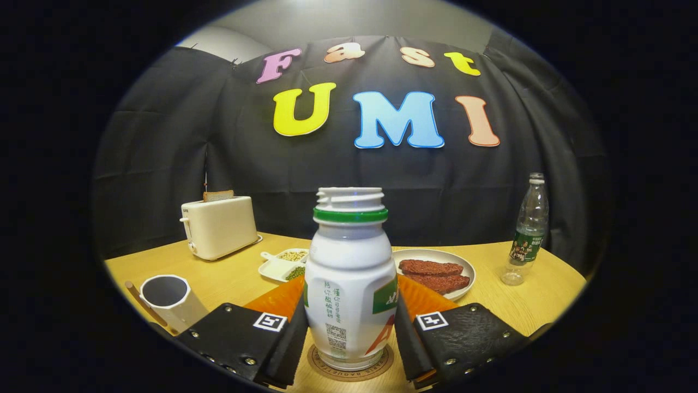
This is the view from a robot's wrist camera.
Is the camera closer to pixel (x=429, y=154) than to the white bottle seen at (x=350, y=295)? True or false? false
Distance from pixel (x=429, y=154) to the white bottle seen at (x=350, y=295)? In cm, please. 61.3 centimetres
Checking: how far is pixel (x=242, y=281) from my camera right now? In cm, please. 28.2 centimetres
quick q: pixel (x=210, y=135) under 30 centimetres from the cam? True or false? false
